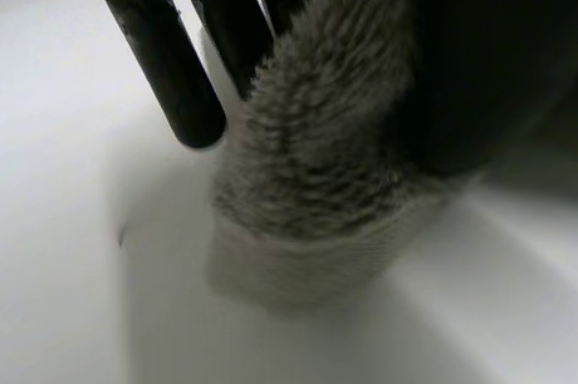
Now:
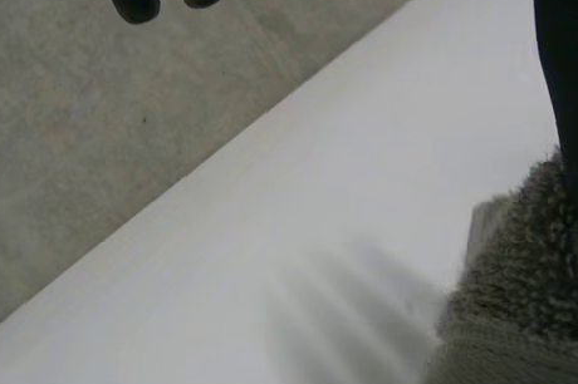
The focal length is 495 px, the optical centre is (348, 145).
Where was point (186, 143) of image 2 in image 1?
out of view
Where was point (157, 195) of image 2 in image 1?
out of view
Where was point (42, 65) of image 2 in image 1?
out of view
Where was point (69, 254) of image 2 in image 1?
out of view
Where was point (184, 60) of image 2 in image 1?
out of view
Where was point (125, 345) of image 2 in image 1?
out of view
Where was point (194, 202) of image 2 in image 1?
out of view
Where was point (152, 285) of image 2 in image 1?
out of view
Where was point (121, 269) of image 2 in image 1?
out of view
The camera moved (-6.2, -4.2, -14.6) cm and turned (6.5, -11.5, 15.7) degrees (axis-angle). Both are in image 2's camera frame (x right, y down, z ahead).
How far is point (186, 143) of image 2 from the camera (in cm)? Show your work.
Match in image 1: out of view, so can't triangulate
Depth by eye ≈ 73.2 cm
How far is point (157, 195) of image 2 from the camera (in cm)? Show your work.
Match in image 1: out of view, so can't triangulate
Depth by eye ≈ 72.3 cm
